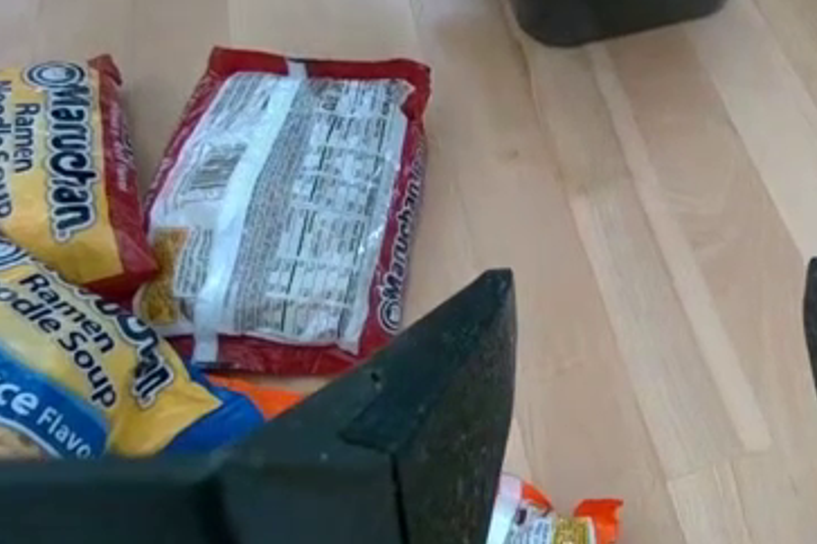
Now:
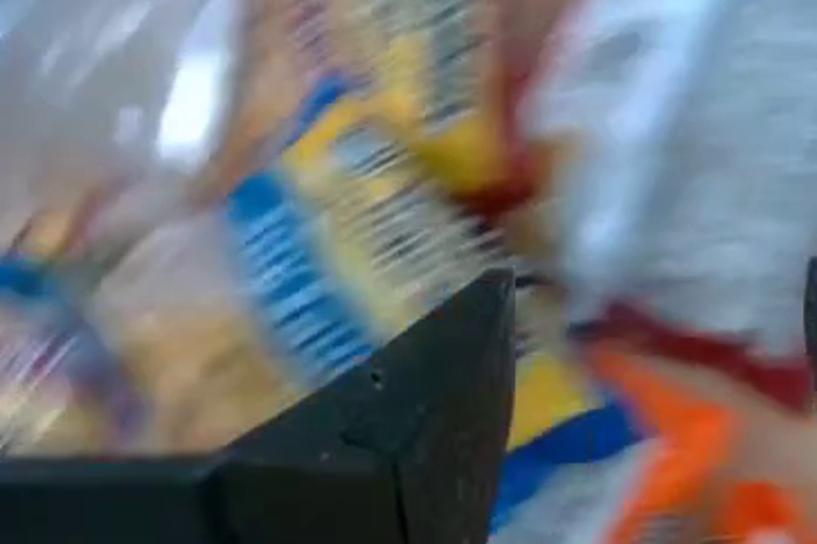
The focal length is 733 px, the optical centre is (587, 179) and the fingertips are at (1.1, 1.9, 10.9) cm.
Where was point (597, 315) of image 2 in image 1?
[214, 346]
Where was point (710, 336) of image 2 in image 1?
[303, 340]
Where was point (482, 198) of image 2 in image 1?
[108, 286]
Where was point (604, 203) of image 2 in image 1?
[208, 271]
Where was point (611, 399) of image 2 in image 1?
[231, 397]
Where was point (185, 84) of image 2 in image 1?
out of view
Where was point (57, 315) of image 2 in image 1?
out of view
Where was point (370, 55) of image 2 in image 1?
out of view
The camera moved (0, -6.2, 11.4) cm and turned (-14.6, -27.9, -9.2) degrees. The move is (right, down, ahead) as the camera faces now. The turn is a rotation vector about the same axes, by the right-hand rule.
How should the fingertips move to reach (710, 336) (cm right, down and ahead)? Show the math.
In image 1: (303, 340)
Lens distortion: small
Without the rotation = (303, 340) rotated by (14.6, 27.9, 9.2) degrees = (670, 128)
Disparity in y = 128 - 336 = -208 px
Pixels from centre = 128 - 179 = -51 px
Depth = (focal length * move down - pixels from centre * move ahead) / disparity = (733 * (-6.2) - (-51) * 11.4) / (-208) = (-4544.6 - (-581.4)) / (-208) = -3963.2 / (-208) = 19.1 cm
Right of the camera = (x - centre x) * depth / focal length = (710 - 587) * 19.1 / 733 = 3.2 cm
Down from the camera = (y - centre y) * depth / focal length = (336 - 179) * 19.1 / 733 = 4.1 cm
Offset = (right, down, depth) - fingertips = (3.2, 4.1, 19.1) - (1.1, 1.9, 10.9) = (2.1, 2.2, 8.2) cm
Is that point where the fingertips would close? no
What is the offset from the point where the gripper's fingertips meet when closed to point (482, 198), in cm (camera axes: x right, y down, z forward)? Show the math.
In image 1: (108, 286)
Lens distortion: small
Without the rotation = (108, 286) rotated by (14.6, 27.9, 9.2) degrees = (523, 54)
Disparity in y = 54 - 198 = -144 px
Pixels from centre = 54 - 179 = -125 px
Depth = (focal length * move down - pixels from centre * move ahead) / disparity = (733 * (-6.2) - (-125) * 11.4) / (-144) = (-4544.6 - (-1425)) / (-144) = -3119.6 / (-144) = 21.7 cm
Right of the camera = (x - centre x) * depth / focal length = (482 - 587) * 21.7 / 733 = -3.1 cm
Down from the camera = (y - centre y) * depth / focal length = (198 - 179) * 21.7 / 733 = 0.6 cm
Offset = (right, down, depth) - fingertips = (-3.1, 0.6, 21.7) - (1.1, 1.9, 10.9) = (-4.2, -1.3, 10.8) cm
Is that point where the fingertips would close? no
